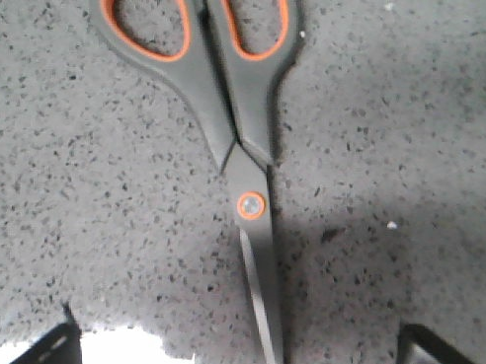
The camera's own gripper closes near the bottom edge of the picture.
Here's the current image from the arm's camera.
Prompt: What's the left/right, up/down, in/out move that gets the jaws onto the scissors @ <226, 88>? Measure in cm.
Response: Roughly 0.7 cm to the left, 5.5 cm up and 9.8 cm forward.

